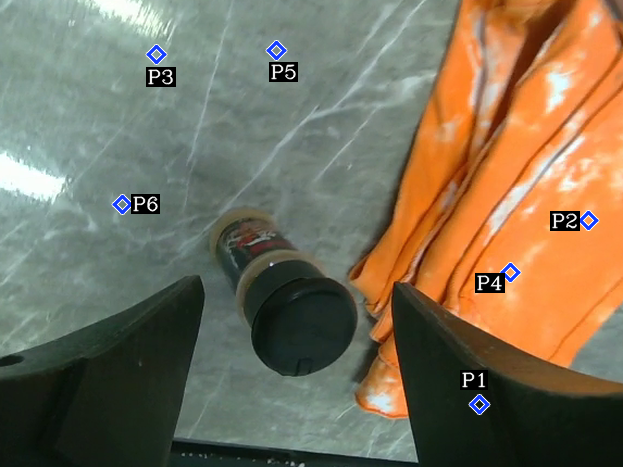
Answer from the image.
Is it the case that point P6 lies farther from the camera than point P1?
yes
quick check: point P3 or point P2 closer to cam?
point P3
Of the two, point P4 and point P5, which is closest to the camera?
point P5
